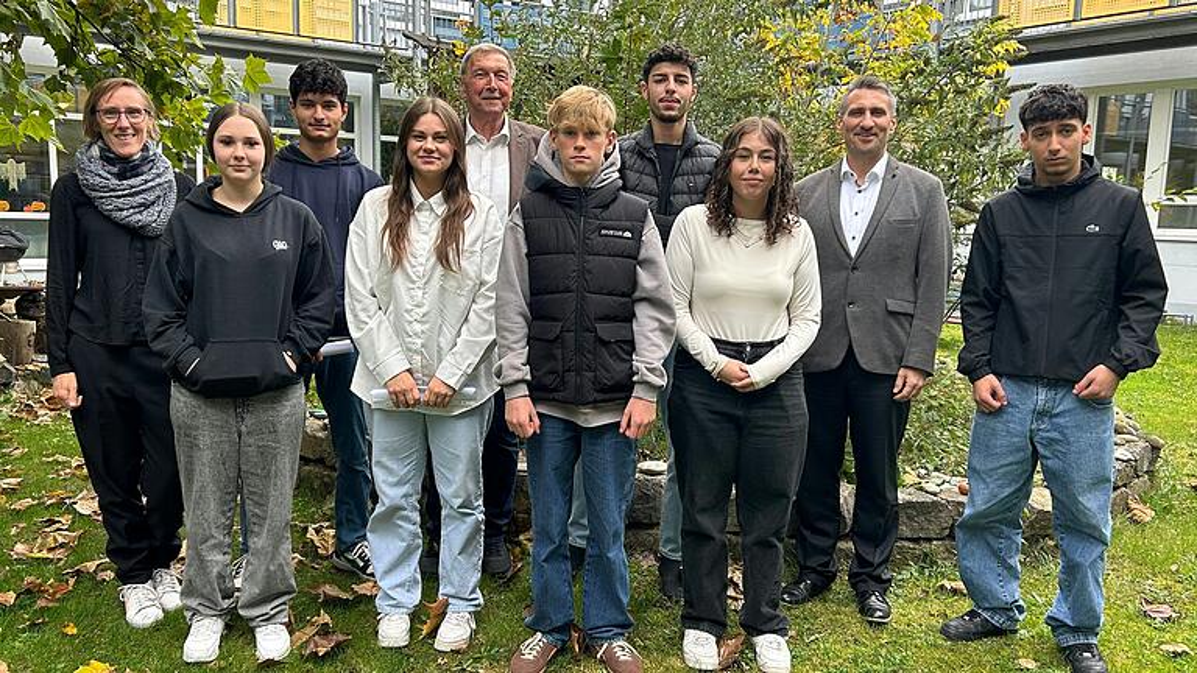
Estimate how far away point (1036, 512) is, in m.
4.777
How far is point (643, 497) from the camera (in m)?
4.680
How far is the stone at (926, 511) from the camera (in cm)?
468.0
